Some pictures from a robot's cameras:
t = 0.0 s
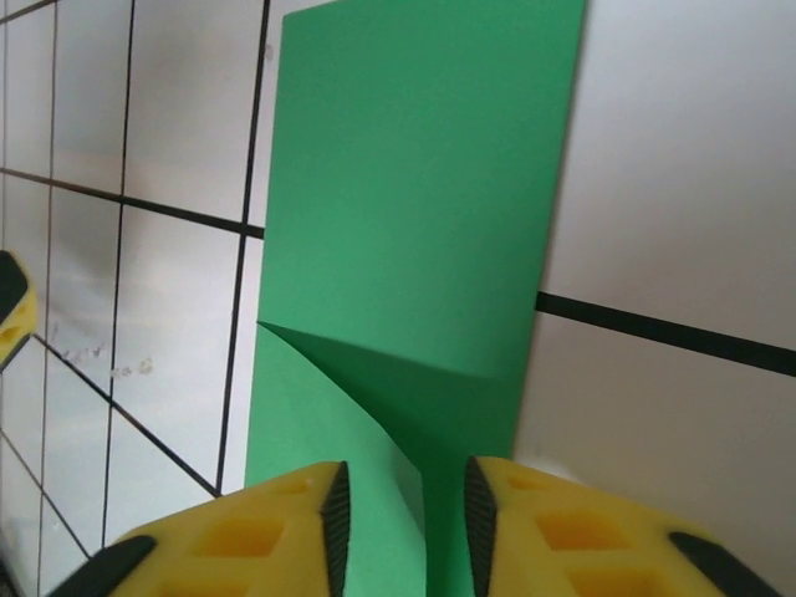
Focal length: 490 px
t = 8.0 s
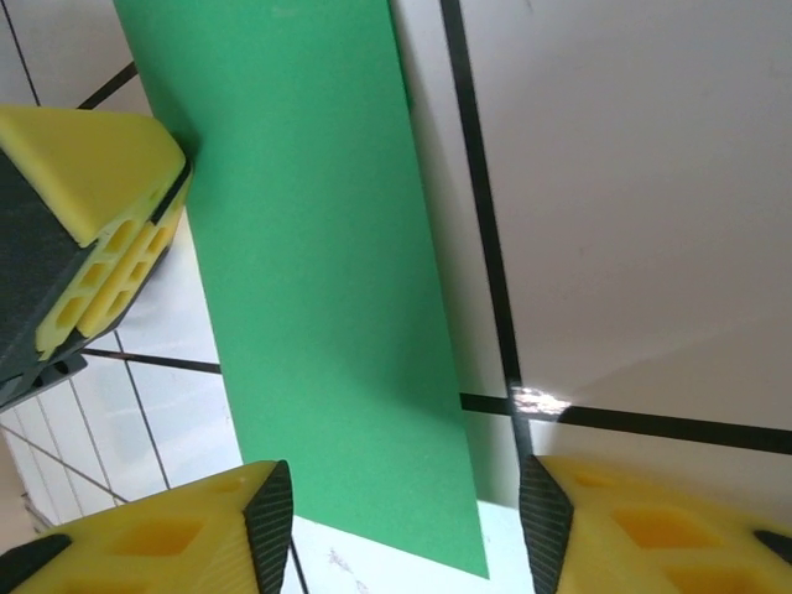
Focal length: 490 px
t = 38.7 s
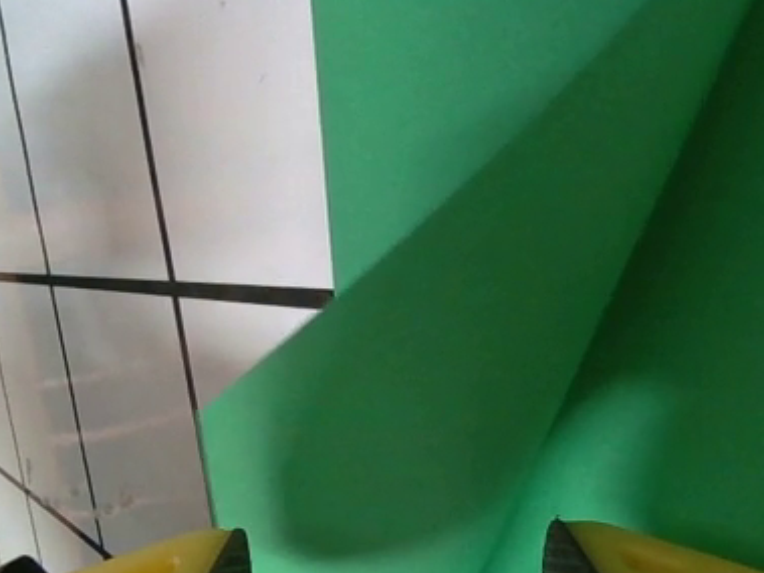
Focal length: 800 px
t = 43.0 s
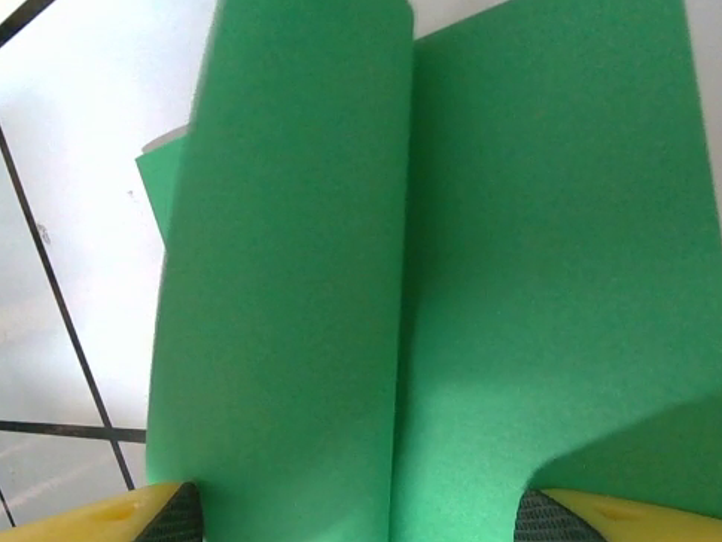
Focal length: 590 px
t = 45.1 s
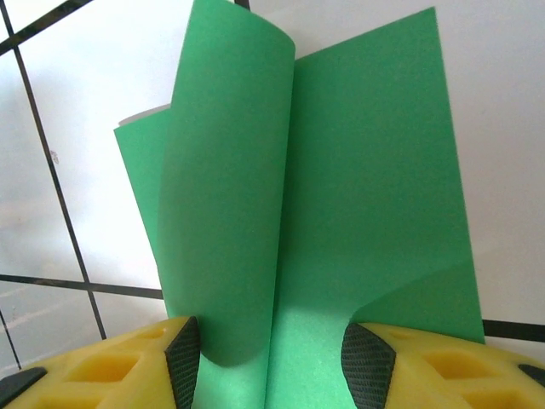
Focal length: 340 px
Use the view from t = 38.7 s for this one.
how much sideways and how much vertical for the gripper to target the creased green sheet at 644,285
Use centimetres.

Right by 2.8 cm, up by 3.0 cm

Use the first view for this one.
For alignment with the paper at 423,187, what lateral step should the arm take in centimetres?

Right by 0.4 cm

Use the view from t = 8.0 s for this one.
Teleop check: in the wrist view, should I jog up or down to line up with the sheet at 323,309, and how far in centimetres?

Up by 1.5 cm

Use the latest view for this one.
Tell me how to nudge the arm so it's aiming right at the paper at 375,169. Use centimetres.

Right by 2.1 cm, up by 4.6 cm

